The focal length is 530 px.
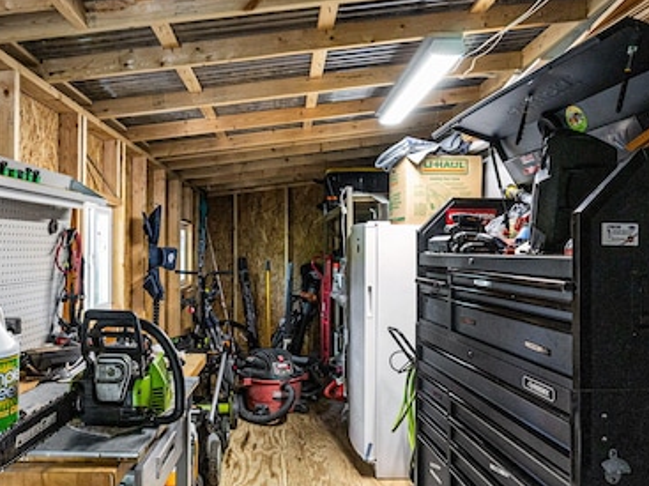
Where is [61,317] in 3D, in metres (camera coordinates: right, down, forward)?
(-1.30, 0.37, 2.51)

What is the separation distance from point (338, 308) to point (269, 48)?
340 centimetres

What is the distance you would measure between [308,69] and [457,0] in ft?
3.19

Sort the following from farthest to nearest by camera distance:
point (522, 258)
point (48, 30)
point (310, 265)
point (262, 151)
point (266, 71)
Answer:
point (310, 265) > point (262, 151) > point (266, 71) > point (48, 30) > point (522, 258)

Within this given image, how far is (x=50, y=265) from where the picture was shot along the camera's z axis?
243 cm

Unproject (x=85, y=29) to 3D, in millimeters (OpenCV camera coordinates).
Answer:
(-927, -827, 1989)

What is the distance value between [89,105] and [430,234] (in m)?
2.10

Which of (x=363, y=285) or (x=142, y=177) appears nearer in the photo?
(x=363, y=285)

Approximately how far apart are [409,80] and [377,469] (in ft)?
7.84

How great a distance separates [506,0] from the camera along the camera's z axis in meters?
2.60

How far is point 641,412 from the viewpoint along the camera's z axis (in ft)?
4.41

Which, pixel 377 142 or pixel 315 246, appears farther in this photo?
pixel 315 246

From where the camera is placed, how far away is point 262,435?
13.7 ft

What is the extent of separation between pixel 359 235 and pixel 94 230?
1.84 metres

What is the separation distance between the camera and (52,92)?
255 centimetres

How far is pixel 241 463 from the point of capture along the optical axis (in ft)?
11.7

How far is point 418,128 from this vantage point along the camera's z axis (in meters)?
5.09

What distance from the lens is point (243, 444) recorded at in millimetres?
3962

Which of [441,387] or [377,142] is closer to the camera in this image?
[441,387]

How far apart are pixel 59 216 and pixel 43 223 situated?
0.55 feet

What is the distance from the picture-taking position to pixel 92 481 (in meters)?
1.18

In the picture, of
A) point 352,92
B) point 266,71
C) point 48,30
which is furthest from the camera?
point 352,92

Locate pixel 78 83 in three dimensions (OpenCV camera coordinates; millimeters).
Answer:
(-1358, -875, 2826)
